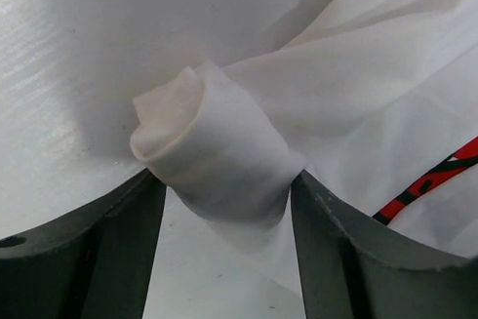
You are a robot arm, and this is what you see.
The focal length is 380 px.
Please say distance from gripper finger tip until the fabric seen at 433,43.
Something like 94 mm.
